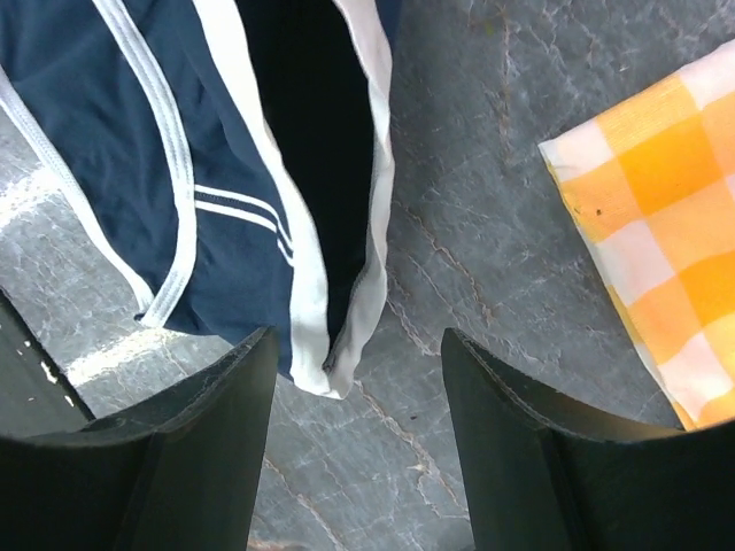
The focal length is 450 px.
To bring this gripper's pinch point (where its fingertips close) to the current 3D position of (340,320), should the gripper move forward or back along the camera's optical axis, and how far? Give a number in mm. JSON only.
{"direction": "forward", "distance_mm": 23}

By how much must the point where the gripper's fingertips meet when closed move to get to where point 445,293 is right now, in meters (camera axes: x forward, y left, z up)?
(0.035, -0.034, 0.014)

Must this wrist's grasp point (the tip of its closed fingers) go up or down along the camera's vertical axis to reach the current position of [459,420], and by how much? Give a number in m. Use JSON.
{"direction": "down", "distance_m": 0.019}

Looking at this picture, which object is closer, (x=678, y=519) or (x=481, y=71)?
(x=678, y=519)

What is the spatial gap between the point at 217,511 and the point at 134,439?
0.120 ft

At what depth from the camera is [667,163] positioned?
0.483ft

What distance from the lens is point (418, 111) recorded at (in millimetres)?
162

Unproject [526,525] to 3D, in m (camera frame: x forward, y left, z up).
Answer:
(0.075, -0.027, -0.042)

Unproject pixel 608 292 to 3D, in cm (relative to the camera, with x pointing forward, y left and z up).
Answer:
(16.4, -8.9, -0.6)

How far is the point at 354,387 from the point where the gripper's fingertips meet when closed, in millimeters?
65

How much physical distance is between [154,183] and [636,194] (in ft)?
0.598

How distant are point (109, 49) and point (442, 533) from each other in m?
0.262

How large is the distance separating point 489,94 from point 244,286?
0.122 metres

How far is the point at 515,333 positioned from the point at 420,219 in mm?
61

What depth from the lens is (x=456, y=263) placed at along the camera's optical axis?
179 millimetres

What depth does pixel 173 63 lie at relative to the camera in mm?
166

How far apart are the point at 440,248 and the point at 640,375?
9.8 cm

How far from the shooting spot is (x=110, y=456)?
2.03 inches

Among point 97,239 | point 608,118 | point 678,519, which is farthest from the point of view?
point 97,239

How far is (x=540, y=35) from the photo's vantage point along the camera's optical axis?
0.485 ft

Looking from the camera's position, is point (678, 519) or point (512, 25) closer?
point (678, 519)

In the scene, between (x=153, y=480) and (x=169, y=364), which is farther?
(x=169, y=364)

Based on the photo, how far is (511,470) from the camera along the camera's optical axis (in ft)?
0.264

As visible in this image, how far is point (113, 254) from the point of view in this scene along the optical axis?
201 millimetres

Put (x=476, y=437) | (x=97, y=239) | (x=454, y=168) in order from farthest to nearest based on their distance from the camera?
(x=97, y=239)
(x=454, y=168)
(x=476, y=437)

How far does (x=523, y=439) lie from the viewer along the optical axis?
75mm

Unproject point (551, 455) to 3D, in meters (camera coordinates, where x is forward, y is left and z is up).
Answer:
(0.064, -0.027, -0.025)
